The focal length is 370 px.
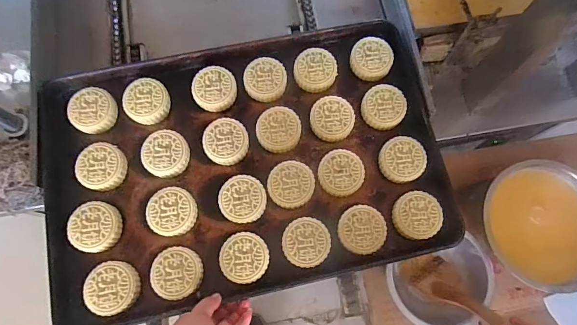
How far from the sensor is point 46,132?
57.8cm

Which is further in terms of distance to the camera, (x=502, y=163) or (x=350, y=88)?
(x=502, y=163)

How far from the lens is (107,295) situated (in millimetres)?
519

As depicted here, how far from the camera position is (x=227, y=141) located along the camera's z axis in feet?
1.91

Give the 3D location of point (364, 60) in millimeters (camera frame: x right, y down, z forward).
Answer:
(129, -172, 625)

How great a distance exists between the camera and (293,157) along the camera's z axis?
23.58 inches

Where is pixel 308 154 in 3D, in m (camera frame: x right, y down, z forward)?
(0.034, -0.012, 0.599)

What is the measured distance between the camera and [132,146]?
0.60 meters

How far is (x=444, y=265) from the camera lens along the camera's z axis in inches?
25.61

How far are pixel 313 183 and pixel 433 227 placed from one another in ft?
0.63

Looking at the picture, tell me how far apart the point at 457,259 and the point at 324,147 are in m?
0.33

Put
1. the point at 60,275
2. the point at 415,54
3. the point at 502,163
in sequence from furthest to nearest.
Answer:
1. the point at 502,163
2. the point at 415,54
3. the point at 60,275

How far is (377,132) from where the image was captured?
613 mm

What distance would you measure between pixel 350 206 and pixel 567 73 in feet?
1.60

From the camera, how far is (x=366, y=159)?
0.60 metres

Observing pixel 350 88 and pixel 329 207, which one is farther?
pixel 350 88

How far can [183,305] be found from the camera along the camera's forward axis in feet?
1.73

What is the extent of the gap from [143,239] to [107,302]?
0.315ft

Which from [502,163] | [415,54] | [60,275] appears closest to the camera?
[60,275]

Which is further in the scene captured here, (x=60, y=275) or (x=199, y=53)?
(x=199, y=53)

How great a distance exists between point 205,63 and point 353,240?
37.6 cm

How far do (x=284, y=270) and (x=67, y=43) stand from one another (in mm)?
553

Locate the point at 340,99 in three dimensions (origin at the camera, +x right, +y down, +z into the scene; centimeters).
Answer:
(8.6, -10.3, 60.4)
